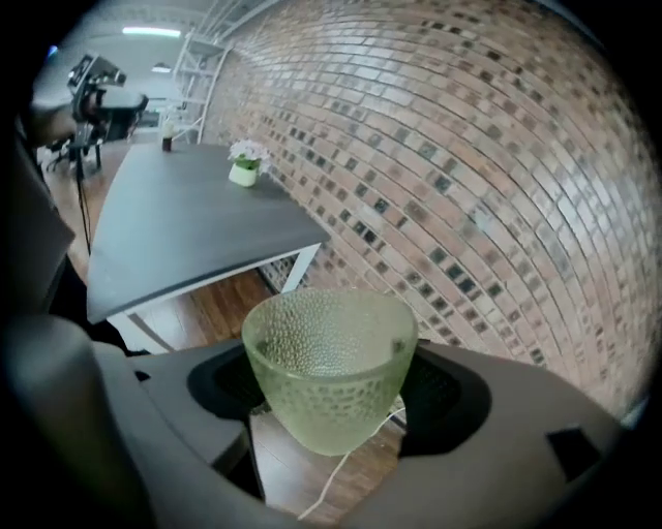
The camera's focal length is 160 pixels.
Depth to point (x=224, y=231), please. I need it in mm.
I'd say 423 millimeters.
Based on this photo, what's the distance between point (x=435, y=317) and point (x=400, y=126), in mm?
About 705 millimeters apart.
Estimate depth: point (x=400, y=126). I need it in mm.
I'd say 402 millimeters.
how far away is point (x=401, y=123) from the camera in this shot
I need it in mm.
I'd estimate 395 millimeters.
How far is point (x=296, y=214) from me, looking through this camera, in mm?
The depth is 689 millimeters.
Let me know the depth of point (x=431, y=286). I need it in mm.
Close to 500 millimeters.
Which is the closer of the two, point (x=435, y=317) or point (x=298, y=214)?
Point (x=435, y=317) sits closer.
